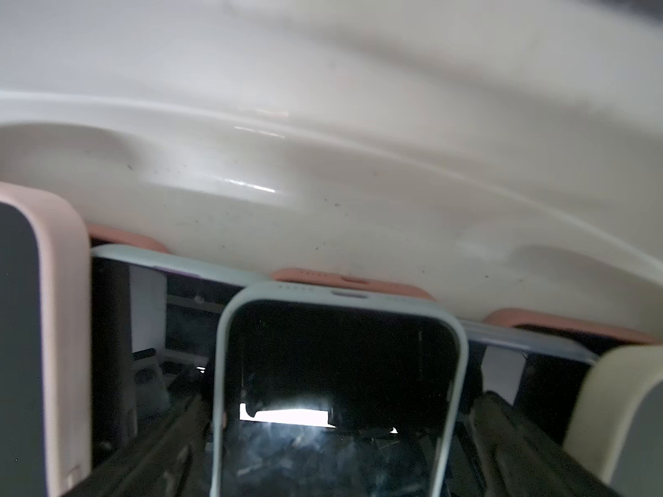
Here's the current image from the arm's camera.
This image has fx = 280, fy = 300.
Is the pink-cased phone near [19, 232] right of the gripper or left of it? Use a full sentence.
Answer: The pink-cased phone near [19, 232] is positioned to the gripper's left.
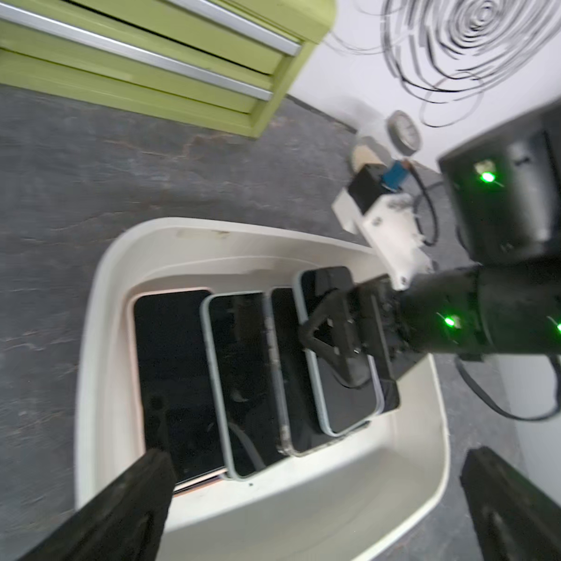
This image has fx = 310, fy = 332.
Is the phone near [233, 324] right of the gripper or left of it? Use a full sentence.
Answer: The phone near [233, 324] is positioned to the gripper's left.
